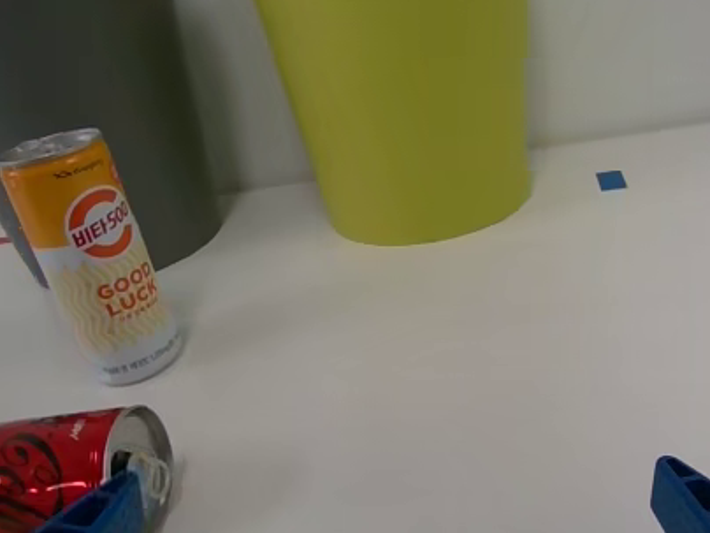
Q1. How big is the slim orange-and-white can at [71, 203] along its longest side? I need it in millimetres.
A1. 137 millimetres

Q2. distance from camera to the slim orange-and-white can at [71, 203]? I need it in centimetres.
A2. 33.8 centimetres

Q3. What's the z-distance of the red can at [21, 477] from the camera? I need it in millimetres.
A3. 254 millimetres

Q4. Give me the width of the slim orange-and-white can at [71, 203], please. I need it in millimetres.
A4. 51 millimetres

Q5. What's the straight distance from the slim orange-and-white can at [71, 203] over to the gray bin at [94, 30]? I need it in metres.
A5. 0.166 metres

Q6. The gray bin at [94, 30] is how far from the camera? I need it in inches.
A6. 17.4 inches

